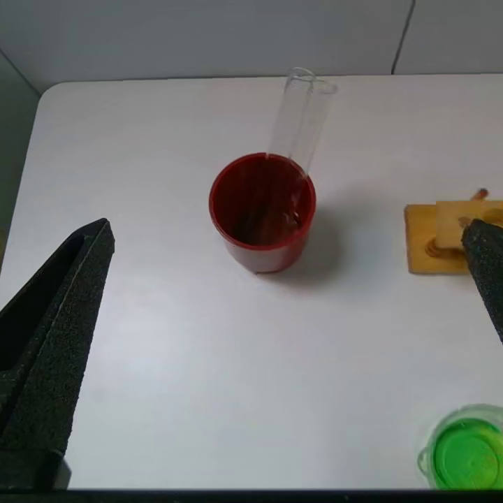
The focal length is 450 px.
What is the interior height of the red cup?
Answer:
9.0 cm.
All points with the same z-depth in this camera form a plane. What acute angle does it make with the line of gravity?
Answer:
71°.
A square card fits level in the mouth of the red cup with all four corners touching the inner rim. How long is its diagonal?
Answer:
7.7 cm.
